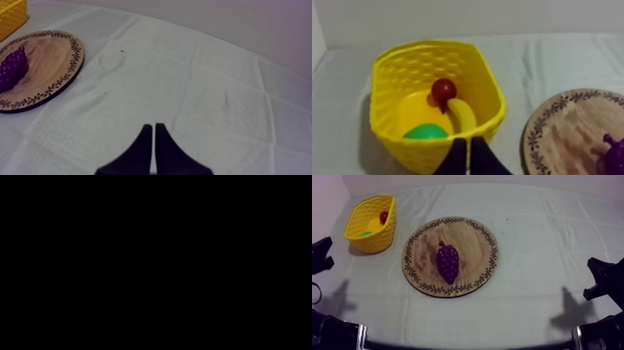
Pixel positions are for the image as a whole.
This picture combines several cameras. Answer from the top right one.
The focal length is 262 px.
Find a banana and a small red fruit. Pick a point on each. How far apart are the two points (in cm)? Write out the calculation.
Banana: at (462, 115), depth: about 46.5 cm
Small red fruit: at (444, 89), depth: about 50.8 cm
Difference in the image plane: about 6.0 cm
Depth difference = 50.8 - 46.5 = 4.3 cm
Distance = sqrt(difference in the image plane^2 + depth difference^2) = sqrt(6.0^2 + 4.3^2) = 7.4 cm
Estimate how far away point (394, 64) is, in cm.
48.8
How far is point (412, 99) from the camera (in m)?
0.536
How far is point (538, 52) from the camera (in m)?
0.665
